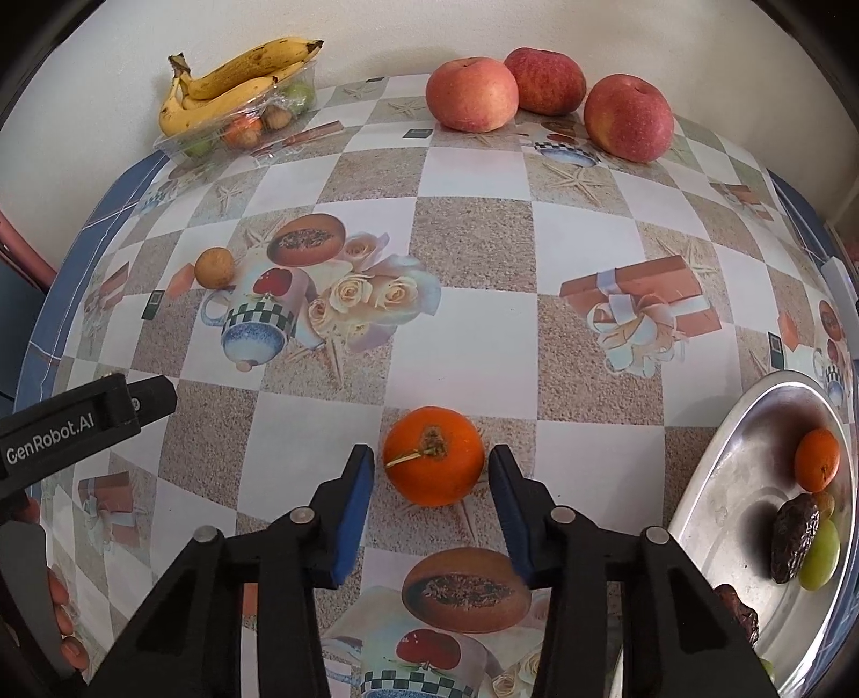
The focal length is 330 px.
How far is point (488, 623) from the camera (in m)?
0.108
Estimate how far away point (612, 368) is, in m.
0.140
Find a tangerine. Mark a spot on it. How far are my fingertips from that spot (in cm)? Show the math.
Where the fingertips would meet: pixel (430, 459), depth ≈ 12.9 cm
Tangerine: pixel (434, 454), depth ≈ 10.7 cm
Ahead = object depth - fingertip depth = 10.7 - 12.9 = -2.2 cm
Right of the fingertips ≈ 0.1 cm
Down from the fingertips ≈ -0.8 cm
Total distance = √(ahead² + right² + down²) = √((-2.2)² + 0.1² + (-0.8)²) = 2.3 cm
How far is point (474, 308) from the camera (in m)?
0.156
